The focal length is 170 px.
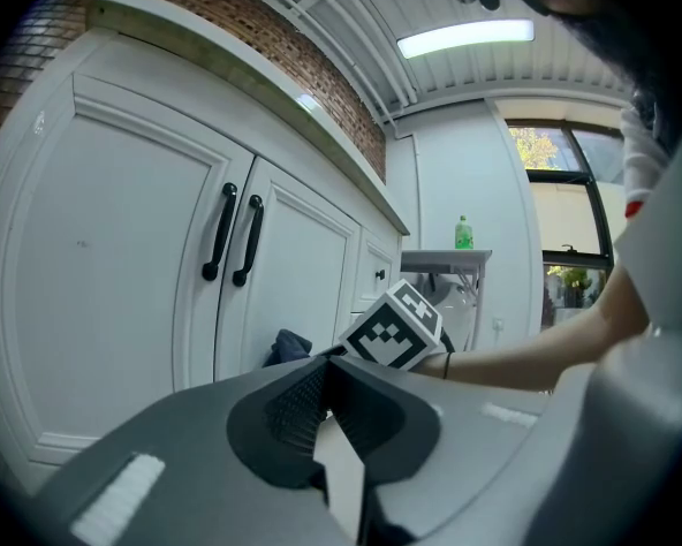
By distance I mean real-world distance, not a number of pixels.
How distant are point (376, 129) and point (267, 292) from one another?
221.3cm

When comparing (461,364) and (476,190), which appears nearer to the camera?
(461,364)

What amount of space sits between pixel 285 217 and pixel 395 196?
1698 mm

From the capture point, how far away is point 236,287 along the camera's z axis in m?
0.194

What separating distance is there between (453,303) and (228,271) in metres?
1.081

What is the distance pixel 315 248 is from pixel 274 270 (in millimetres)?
94

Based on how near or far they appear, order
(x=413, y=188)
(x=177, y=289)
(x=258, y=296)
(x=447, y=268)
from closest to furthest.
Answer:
1. (x=177, y=289)
2. (x=258, y=296)
3. (x=447, y=268)
4. (x=413, y=188)

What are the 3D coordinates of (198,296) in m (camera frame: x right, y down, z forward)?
(-0.157, 0.026, 0.158)

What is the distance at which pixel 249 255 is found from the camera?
0.620ft

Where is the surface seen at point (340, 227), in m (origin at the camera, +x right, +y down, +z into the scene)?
(-0.001, -0.098, 0.366)

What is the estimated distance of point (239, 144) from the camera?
0.184 m

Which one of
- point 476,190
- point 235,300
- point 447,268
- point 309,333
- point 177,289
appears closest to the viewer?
point 177,289

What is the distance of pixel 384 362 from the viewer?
0.139 meters

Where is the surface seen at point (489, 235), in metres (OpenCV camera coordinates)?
(1.184, -0.302, 1.145)

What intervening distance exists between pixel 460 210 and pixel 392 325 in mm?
1630

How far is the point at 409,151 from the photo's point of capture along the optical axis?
64.66 inches

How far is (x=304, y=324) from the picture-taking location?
29.3cm

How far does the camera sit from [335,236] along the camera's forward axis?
0.358m

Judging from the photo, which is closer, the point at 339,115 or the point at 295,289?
the point at 295,289

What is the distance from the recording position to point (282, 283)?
25.6 cm

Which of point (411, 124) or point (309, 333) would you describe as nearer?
point (309, 333)

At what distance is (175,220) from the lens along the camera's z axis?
13.8 cm

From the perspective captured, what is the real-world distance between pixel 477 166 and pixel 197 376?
6.908 ft
